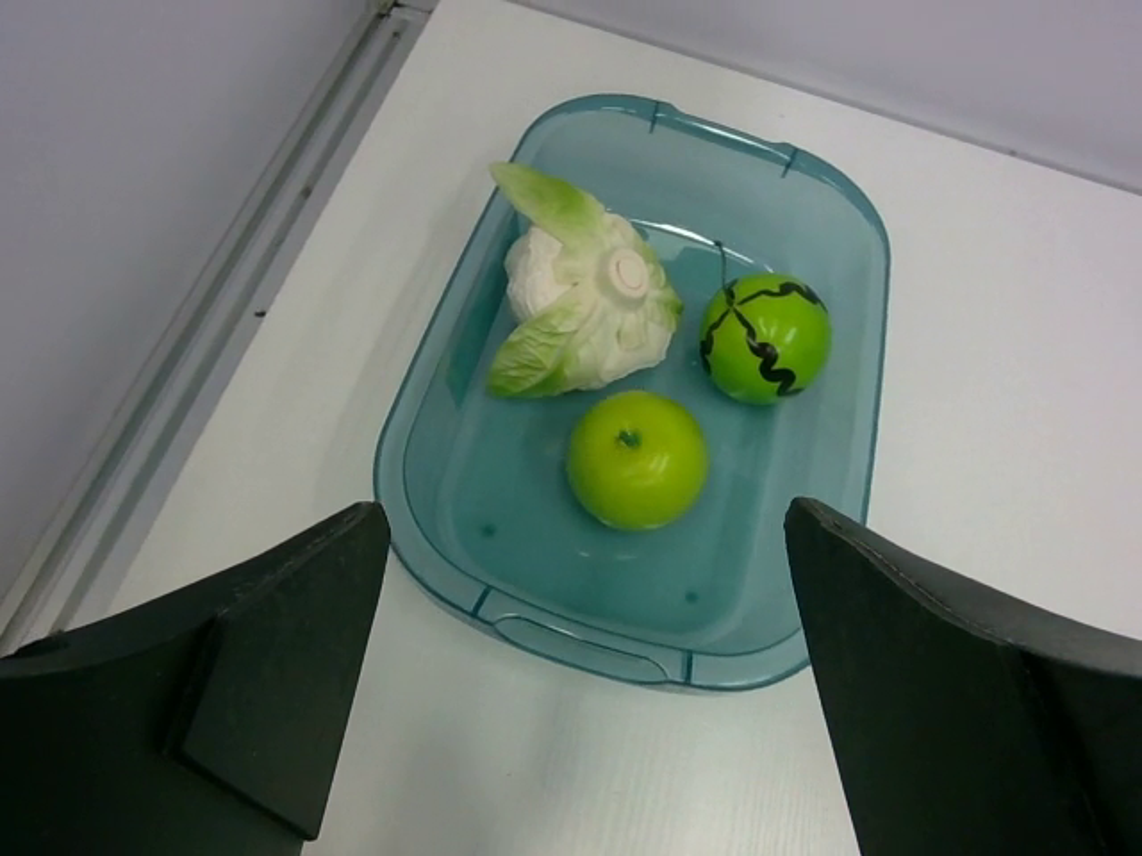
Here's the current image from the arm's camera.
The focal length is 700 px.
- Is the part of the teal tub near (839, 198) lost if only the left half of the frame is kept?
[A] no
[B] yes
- [B] yes
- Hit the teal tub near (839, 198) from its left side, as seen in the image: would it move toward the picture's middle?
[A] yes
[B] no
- [B] no
